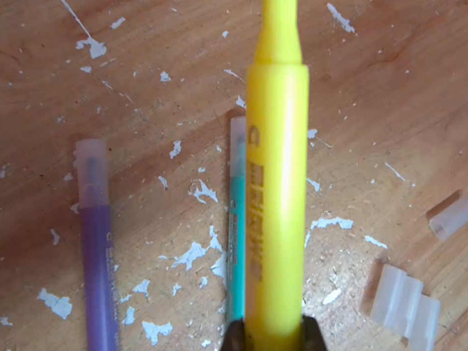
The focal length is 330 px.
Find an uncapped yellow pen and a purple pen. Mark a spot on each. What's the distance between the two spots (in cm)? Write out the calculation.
Uncapped yellow pen: at (276, 170), depth ~ 7.6 cm
Purple pen: at (98, 273), depth ~ 18.0 cm
Difference across the image ~ 11.1 cm
Depth difference = 18.0 - 7.6 = 10.4 cm
Straight-line distance = sqrt(difference across the image**2 + depth difference**2) = sqrt(11.1**2 + 10.4**2) = 15.2 cm
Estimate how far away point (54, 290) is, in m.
0.184
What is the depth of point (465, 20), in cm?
28.9
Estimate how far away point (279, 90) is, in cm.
7.4
